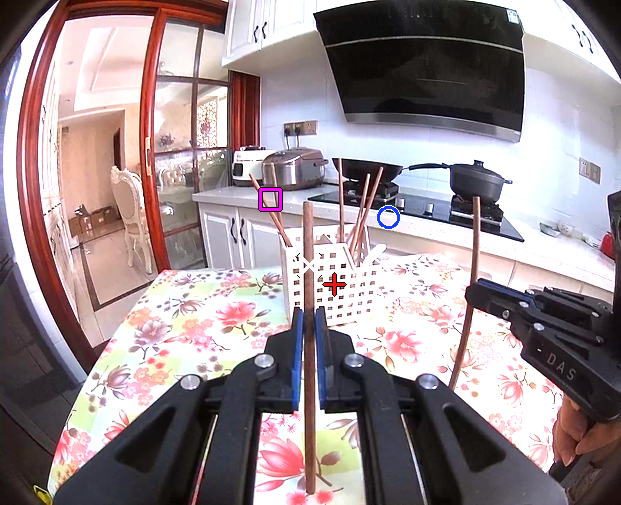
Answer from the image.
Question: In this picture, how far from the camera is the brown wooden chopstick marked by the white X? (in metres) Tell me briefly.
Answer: About 0.13 metres.

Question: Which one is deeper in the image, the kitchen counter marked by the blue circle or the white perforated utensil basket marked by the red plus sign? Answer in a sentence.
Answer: The farther one is the kitchen counter.

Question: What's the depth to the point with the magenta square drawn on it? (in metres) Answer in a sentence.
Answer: It's roughly 0.99 metres from the lens.

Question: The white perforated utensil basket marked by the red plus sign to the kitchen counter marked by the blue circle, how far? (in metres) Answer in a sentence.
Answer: My estimate is 0.42 metres.

